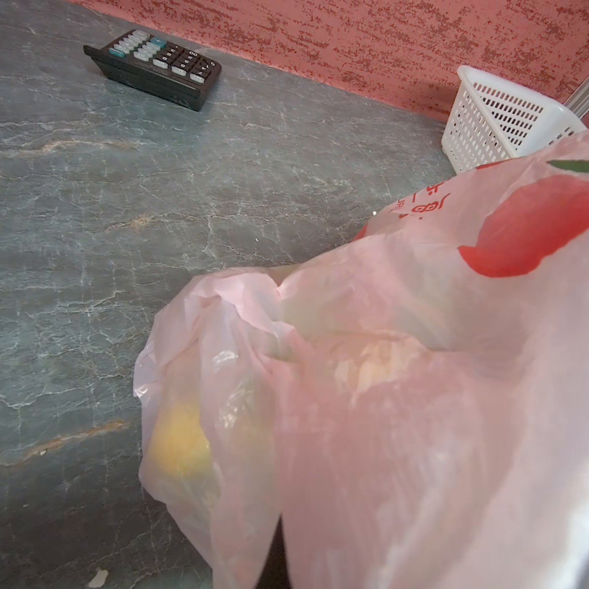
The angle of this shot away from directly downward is 37°.
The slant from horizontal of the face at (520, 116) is 77°.
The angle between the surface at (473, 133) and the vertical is 20°.
